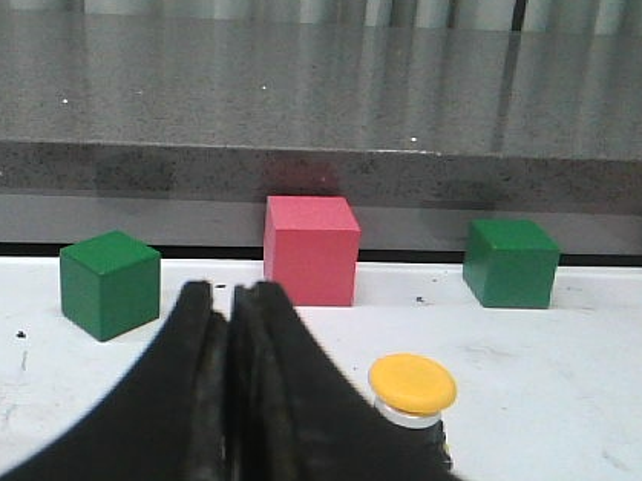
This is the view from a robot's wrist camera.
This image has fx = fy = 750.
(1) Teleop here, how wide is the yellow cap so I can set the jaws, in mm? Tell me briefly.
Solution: Probably around 37 millimeters.
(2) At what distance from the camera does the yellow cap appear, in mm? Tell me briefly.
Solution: The yellow cap sits about 327 millimeters away.
